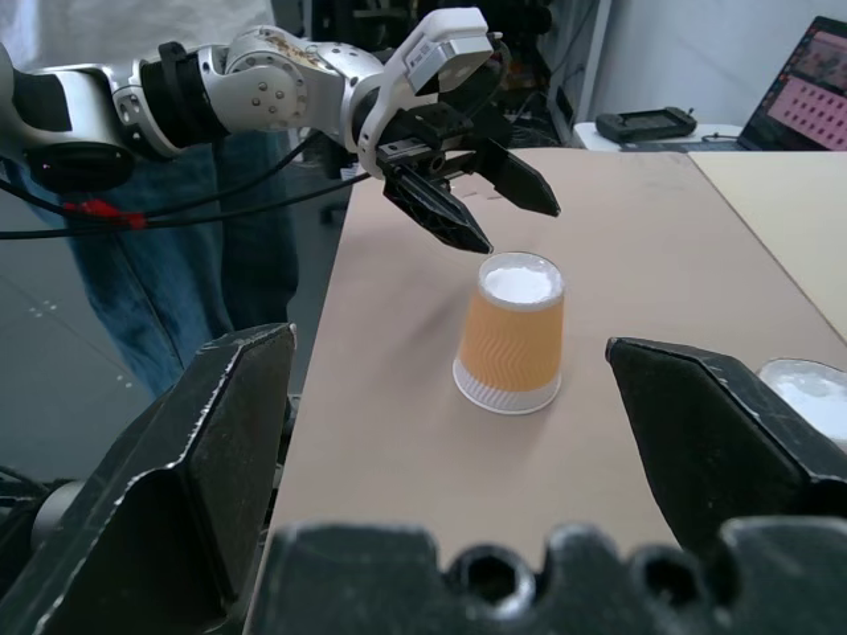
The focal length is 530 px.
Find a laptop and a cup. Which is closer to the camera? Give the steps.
Laptop: pixel (801, 113), depth ~ 88.3 cm
Cup: pixel (507, 367), depth ~ 31.6 cm
Depths: 31.6 < 88.3
Closer: cup
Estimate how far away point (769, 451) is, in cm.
6.2
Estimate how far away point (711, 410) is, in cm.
7.1
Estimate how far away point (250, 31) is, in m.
0.343
